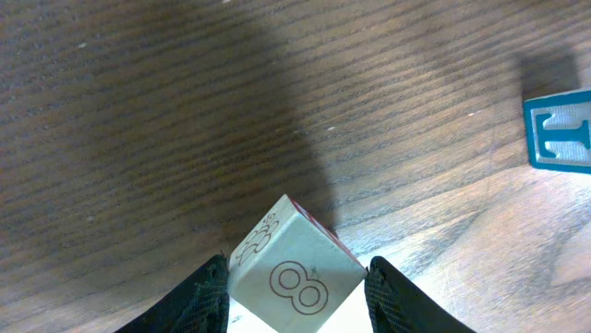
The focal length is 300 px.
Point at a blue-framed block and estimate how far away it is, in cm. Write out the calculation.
Position in the image: (559, 130)
Opposite edges: (557, 93), (557, 170)
Apparent span = 170 - 93 = 77 px
Real span: about 3.0 cm
Distance from the camera = focal length * real span / apparent span = 300 * 3.0 / 77 = 11.7 cm
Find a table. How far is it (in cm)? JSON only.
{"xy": [139, 111], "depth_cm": 10.4}
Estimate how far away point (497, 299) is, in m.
0.133
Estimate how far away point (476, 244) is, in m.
0.129
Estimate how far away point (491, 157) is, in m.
0.127
